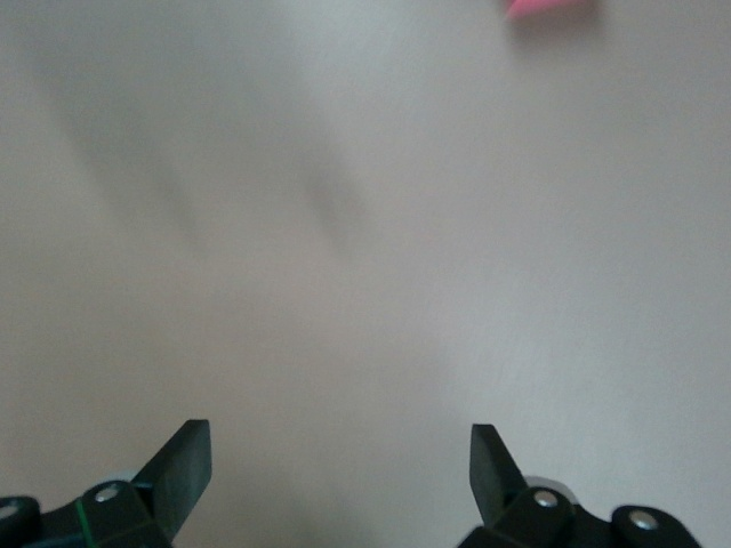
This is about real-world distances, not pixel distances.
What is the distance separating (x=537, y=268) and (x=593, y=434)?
0.443 feet

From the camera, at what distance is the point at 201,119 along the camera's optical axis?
0.291 m

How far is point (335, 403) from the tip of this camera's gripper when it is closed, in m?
0.165

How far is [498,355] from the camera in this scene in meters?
0.318

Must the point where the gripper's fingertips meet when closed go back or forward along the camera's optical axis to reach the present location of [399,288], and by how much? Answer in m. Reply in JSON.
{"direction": "forward", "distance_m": 0.146}

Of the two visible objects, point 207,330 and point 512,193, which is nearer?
point 512,193

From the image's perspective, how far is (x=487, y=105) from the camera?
0.941ft

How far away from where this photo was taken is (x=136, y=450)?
1.102 feet

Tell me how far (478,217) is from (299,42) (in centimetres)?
16.2

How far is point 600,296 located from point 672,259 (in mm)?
54

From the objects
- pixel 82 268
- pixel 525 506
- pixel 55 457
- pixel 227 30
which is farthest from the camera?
pixel 55 457

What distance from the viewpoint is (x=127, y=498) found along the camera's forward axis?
0.102m

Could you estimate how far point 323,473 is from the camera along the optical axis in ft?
1.105

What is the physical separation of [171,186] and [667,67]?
0.333 metres

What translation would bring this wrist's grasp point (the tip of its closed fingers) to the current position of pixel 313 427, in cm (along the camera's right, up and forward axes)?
(-3.1, -4.9, 16.6)

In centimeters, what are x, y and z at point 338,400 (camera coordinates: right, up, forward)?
(-2.2, -8.9, 32.6)

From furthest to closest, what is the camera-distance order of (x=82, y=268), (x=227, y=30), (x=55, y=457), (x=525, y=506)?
(x=55, y=457) > (x=82, y=268) > (x=227, y=30) > (x=525, y=506)

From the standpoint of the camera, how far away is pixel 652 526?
0.093 m

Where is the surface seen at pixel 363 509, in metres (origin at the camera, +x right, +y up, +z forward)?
(-0.004, -0.179, 0.342)

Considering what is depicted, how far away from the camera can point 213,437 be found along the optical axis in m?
0.333

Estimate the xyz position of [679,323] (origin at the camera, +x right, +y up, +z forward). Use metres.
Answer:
(0.220, -0.032, 0.311)

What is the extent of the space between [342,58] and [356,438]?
0.873 ft

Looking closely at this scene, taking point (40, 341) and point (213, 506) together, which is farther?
point (213, 506)

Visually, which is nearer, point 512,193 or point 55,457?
point 512,193

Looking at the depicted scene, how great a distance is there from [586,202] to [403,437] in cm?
21.2

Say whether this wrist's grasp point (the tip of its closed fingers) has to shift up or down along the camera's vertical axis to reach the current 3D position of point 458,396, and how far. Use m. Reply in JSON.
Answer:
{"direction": "down", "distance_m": 0.024}

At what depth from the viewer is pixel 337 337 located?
0.317m
